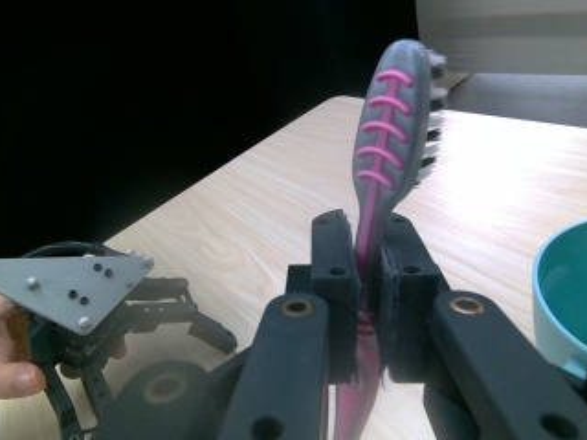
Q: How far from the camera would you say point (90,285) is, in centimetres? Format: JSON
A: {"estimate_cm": 24.7}
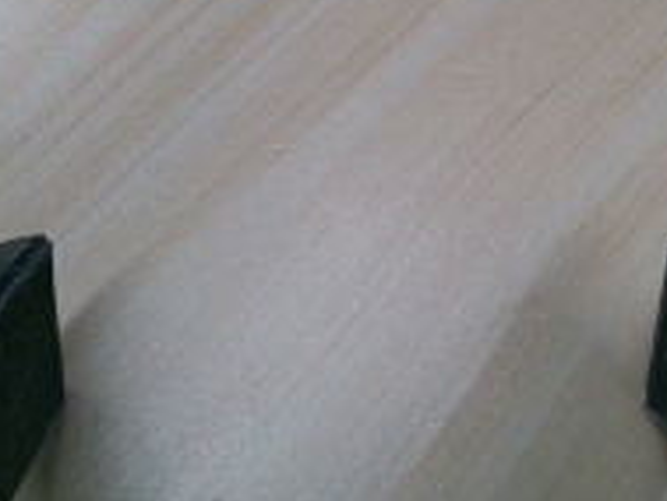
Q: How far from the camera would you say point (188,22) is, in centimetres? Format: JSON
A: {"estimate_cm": 14.0}
